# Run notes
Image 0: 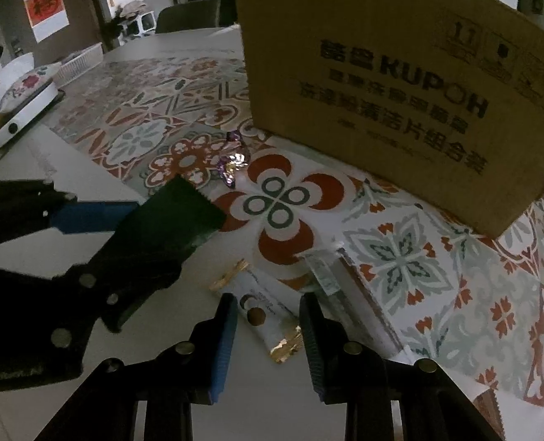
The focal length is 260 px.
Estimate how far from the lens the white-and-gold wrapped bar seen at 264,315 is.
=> The distance from the camera to the white-and-gold wrapped bar seen at 264,315 is 12.9 centimeters.
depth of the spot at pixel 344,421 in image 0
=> Measured from the camera, the spot at pixel 344,421 in image 0 is 9.2 centimeters away.
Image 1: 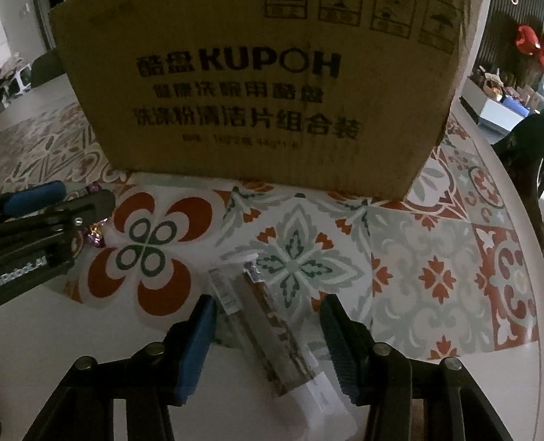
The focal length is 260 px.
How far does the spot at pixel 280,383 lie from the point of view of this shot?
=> The spot at pixel 280,383 has a depth from the camera of 9.8 centimeters.
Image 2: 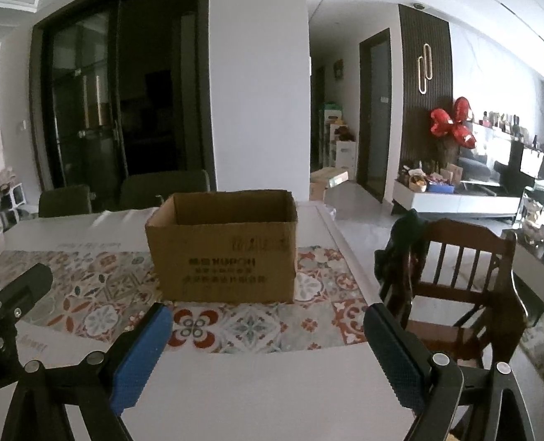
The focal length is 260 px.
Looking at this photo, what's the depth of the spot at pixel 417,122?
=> From the viewpoint of this photo, the spot at pixel 417,122 is 215.7 centimeters away.
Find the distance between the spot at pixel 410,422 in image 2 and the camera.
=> The spot at pixel 410,422 in image 2 is at a depth of 19.8 centimeters.
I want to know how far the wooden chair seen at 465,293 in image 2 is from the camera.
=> The distance between the lens and the wooden chair seen at 465,293 in image 2 is 53.0 centimeters.
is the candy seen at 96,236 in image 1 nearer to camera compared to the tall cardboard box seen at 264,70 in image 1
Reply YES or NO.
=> NO
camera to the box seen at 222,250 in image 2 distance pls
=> The estimated depth of the box seen at 222,250 in image 2 from the camera is 36.7 centimeters.
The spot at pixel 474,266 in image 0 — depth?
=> The spot at pixel 474,266 in image 0 is at a depth of 13.3 centimeters.
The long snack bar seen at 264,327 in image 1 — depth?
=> By my estimate, the long snack bar seen at 264,327 in image 1 is 11.4 centimeters from the camera.
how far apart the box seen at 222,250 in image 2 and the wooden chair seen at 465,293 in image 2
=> In the real scene, the box seen at 222,250 in image 2 and the wooden chair seen at 465,293 in image 2 are separated by 64.0 centimeters, point to point.
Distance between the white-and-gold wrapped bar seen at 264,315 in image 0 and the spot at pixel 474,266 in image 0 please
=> Taking depth into account, the white-and-gold wrapped bar seen at 264,315 in image 0 and the spot at pixel 474,266 in image 0 are 14.3 centimeters apart.
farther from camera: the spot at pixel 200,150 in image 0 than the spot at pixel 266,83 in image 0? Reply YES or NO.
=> YES
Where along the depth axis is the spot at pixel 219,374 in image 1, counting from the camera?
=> By my estimate, the spot at pixel 219,374 in image 1 is 10.4 centimeters from the camera.
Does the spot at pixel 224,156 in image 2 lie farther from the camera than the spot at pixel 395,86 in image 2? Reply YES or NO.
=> NO
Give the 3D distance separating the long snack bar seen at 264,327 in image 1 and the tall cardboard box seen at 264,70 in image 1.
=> Measured in 3D, the distance from the long snack bar seen at 264,327 in image 1 to the tall cardboard box seen at 264,70 in image 1 is 12.0 centimeters.
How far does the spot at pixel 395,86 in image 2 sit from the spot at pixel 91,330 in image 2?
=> The estimated distance from the spot at pixel 395,86 in image 2 to the spot at pixel 91,330 in image 2 is 289.5 centimeters.
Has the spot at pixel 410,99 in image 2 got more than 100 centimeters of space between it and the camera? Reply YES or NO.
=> YES
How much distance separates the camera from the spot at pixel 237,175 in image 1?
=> The camera is separated from the spot at pixel 237,175 in image 1 by 16.9 centimeters.
